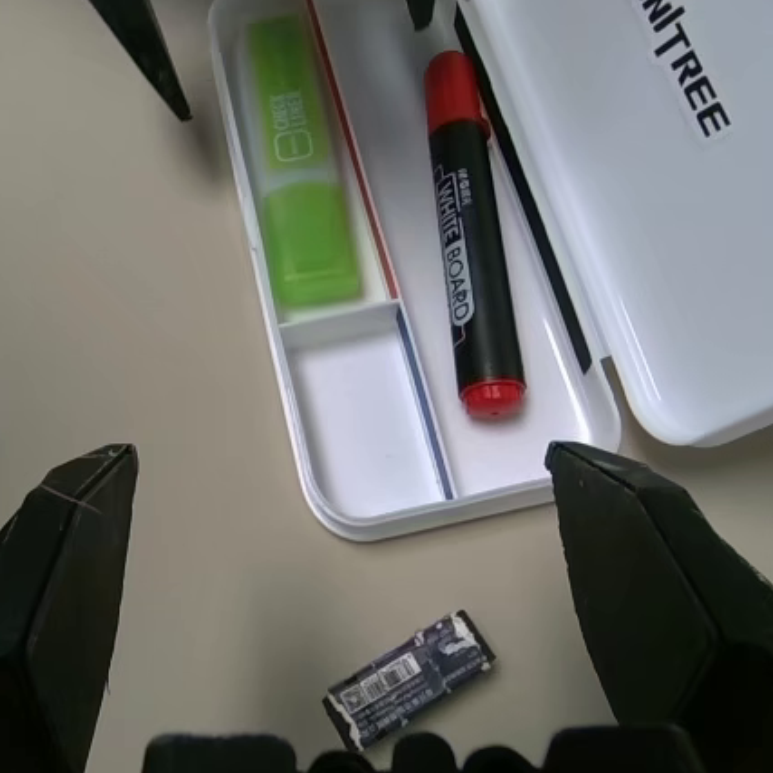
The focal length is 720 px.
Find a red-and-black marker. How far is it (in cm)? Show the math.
Position in the image: (486, 343)
Edge pixels: (441, 238), (498, 231)
Span in the image = sqrt((498 - 441)**2 + (238 - 231)**2) = 57 px
Real span ~ 1.7 cm
Depth = focal length * real span / span in the image = 720 * 1.7 / 57 = 21.5 cm
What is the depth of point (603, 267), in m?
0.203
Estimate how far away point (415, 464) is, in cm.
20.5
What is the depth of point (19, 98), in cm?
26.7
